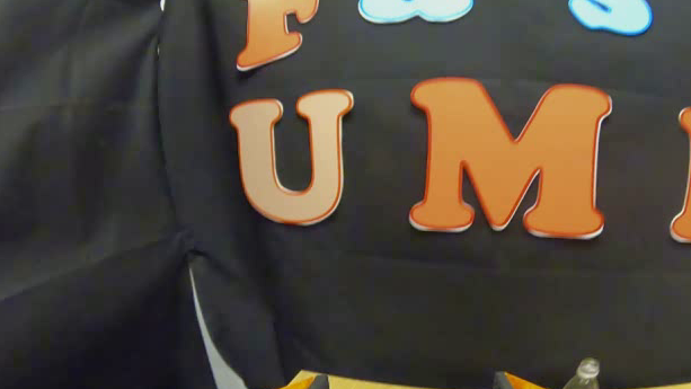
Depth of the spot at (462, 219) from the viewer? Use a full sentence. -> In this image, the depth of the spot at (462, 219) is roughly 649 millimeters.
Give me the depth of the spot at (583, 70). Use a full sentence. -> The spot at (583, 70) sits 512 millimeters from the camera.
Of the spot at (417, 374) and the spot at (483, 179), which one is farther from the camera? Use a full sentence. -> Measured from the camera, the farther of the spot at (483, 179) and the spot at (417, 374) is the spot at (417, 374).
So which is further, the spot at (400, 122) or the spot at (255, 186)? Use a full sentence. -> Between the spot at (255, 186) and the spot at (400, 122), the one that lies farther from the camera is the spot at (255, 186).
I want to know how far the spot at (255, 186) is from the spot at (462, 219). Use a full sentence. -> Between the spot at (255, 186) and the spot at (462, 219), the distance is 516 millimeters.
